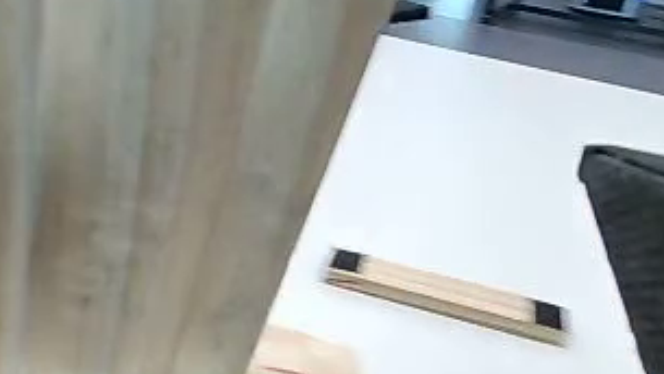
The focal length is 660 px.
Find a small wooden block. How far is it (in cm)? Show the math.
Position in the image: (432, 292)
Endpoints: (330, 265), (565, 327)
Size in pixels = √((565 - 330)² + (327 - 265)²) = 243 px
Physical size ≈ 13.9 cm
Distance = focal length · physical size / size in pixels = 660 · 13.9 / 243 = 37.8 cm
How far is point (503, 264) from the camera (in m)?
0.435
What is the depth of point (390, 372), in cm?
32.9
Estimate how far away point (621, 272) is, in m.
0.080
